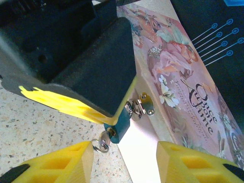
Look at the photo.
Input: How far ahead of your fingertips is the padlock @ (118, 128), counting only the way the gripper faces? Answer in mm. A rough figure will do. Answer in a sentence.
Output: The along-axis distance from the fingertips to the padlock @ (118, 128) works out to 25mm.
